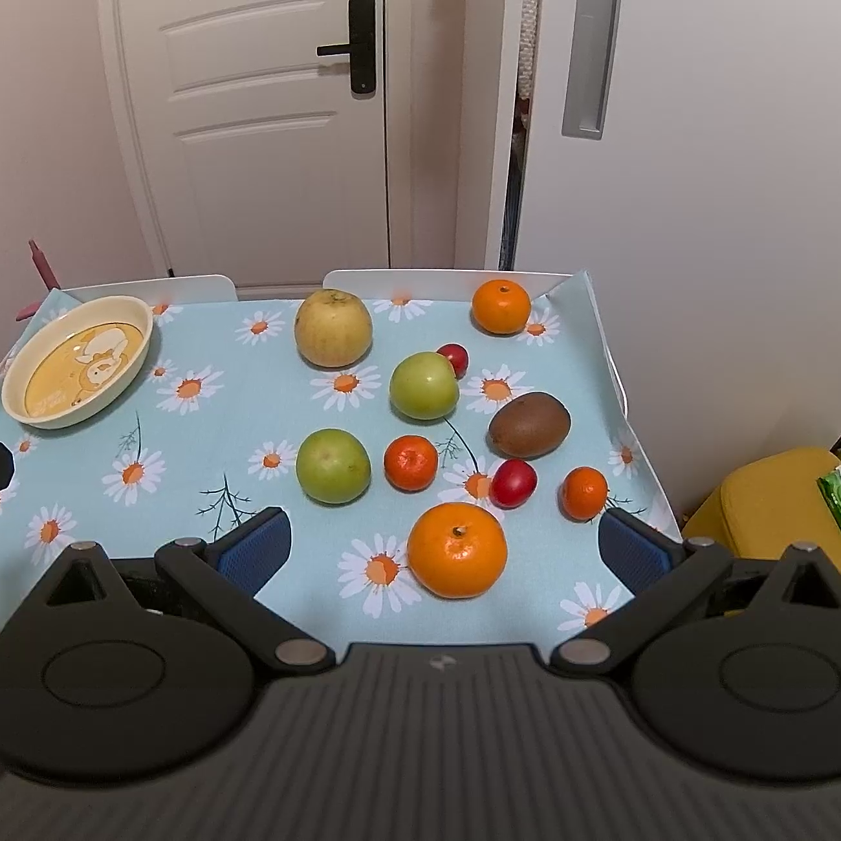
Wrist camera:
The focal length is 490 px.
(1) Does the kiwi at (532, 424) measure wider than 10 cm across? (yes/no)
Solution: no
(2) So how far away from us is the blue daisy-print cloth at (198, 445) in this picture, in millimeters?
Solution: ~376 mm
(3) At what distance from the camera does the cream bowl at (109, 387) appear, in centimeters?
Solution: ~37.1 cm
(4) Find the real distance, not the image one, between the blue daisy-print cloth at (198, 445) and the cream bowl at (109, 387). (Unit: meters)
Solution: ~0.112 m
